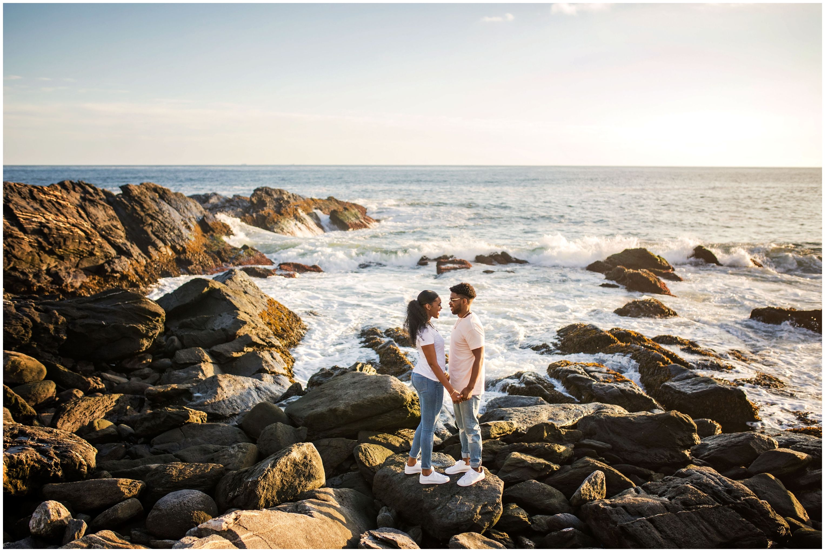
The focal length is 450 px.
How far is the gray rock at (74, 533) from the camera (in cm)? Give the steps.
Opposite edges: (73, 518), (62, 545)
Real span ≈ 26.4 cm
Apparent span = √((73 − 62)² + (545 − 518)²) = 29 px
Depth = focal length × real span ÷ apparent span = 450 × 26.4 ÷ 29 = 409.7 cm
